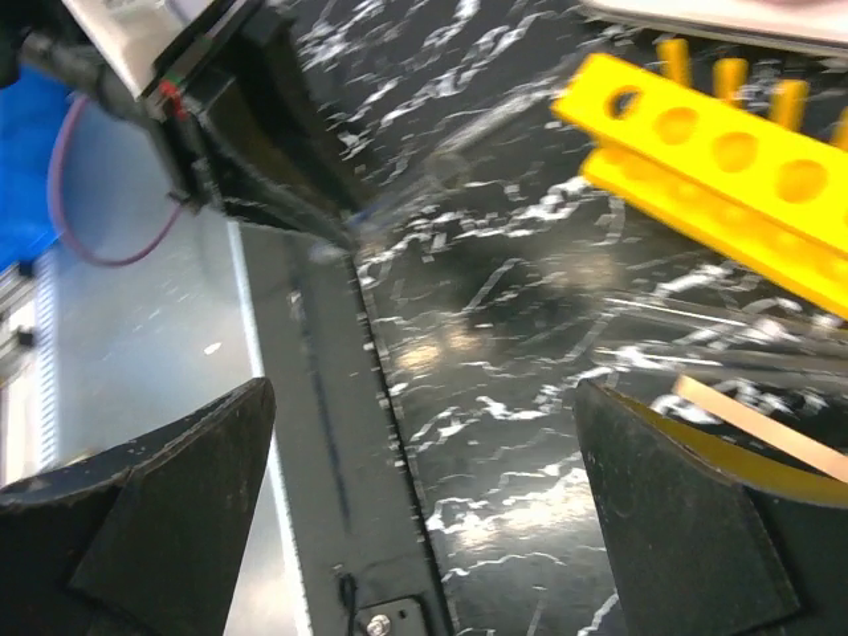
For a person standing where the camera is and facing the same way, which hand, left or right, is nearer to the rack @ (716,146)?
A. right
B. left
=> A. right
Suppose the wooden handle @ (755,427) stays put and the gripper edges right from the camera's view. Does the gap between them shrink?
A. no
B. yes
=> B. yes
